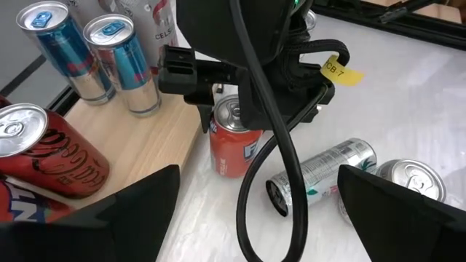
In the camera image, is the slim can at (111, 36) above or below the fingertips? above
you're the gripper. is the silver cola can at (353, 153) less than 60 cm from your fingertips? yes
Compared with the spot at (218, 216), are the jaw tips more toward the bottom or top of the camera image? top
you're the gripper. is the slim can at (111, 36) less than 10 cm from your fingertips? no
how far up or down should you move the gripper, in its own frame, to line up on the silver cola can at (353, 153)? 8.3 cm down
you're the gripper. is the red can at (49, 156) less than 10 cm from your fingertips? no
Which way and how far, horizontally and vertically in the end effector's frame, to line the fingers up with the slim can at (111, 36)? 14.3 cm left, 6.7 cm up
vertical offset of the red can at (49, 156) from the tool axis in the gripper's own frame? 3.5 cm down
